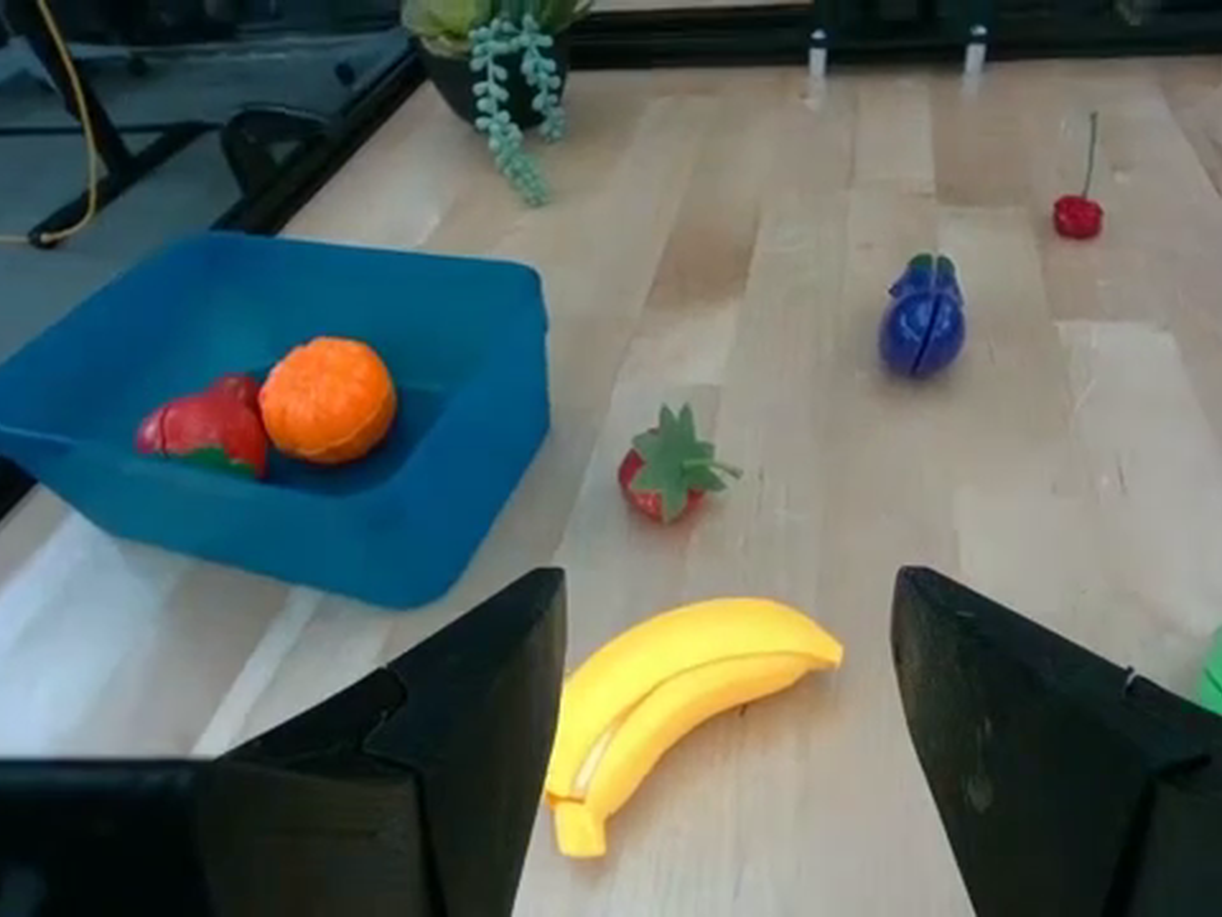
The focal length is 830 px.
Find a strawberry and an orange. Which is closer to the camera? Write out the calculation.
Strawberry: pixel (670, 472), depth ≈ 28.7 cm
Orange: pixel (327, 393), depth ≈ 31.7 cm
Compare the depths: 28.7 < 31.7
Answer: strawberry
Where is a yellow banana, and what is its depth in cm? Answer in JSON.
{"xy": [721, 650], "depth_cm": 22.6}
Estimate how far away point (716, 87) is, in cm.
57.7
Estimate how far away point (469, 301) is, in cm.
32.9
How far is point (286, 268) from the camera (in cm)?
34.2
